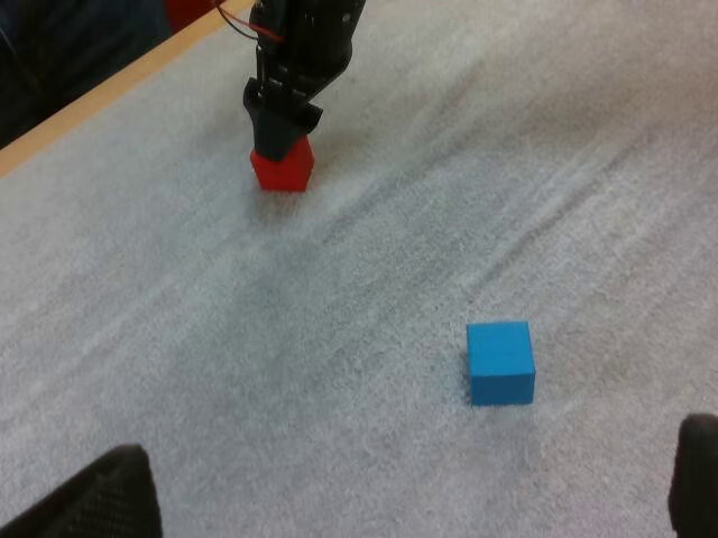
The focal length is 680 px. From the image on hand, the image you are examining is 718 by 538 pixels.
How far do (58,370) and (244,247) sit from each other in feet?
0.530

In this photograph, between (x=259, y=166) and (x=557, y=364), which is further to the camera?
(x=259, y=166)

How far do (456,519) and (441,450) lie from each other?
0.041 m

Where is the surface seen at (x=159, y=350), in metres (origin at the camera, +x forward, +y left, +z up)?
(0.497, 0.155, -0.050)

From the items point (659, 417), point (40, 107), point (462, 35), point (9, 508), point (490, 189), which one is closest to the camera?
point (659, 417)

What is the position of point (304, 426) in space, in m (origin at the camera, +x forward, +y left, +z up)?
(0.438, 0.044, -0.093)

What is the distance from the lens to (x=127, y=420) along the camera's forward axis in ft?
1.532

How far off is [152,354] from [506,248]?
0.266 metres

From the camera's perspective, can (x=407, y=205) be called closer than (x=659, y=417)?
No

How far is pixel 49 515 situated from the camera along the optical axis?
0.078m

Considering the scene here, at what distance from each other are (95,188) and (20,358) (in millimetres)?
172

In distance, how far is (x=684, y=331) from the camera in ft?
1.393

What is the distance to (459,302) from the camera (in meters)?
0.469

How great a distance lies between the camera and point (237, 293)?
51.3 cm

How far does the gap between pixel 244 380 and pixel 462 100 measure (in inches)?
11.86

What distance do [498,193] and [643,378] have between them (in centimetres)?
17.7

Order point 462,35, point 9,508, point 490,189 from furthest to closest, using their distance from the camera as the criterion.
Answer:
point 462,35
point 490,189
point 9,508

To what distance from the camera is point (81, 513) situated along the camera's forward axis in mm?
77

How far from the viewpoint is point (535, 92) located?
574 millimetres

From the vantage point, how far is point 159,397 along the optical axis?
0.473 m

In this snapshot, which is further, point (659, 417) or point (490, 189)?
point (490, 189)

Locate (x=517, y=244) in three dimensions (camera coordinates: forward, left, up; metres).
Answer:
(0.487, -0.102, 0.026)

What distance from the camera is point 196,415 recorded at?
45.9 cm
